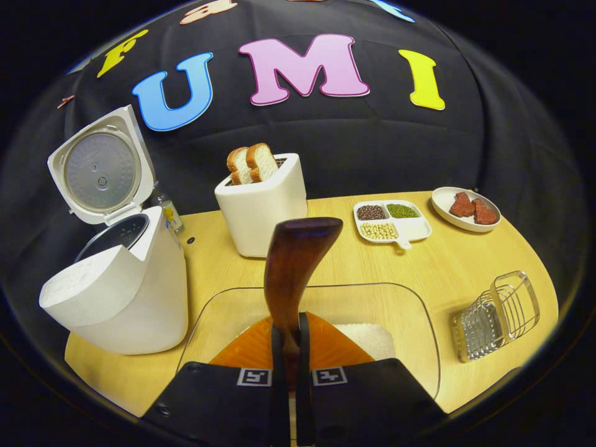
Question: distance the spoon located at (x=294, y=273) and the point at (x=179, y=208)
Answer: Approximately 30.1 in.

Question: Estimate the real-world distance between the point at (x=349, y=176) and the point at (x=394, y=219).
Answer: Approximately 11.3 in.

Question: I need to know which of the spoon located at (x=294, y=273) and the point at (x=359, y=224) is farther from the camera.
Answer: The point at (x=359, y=224).

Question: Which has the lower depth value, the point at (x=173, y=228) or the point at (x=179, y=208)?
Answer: The point at (x=173, y=228).

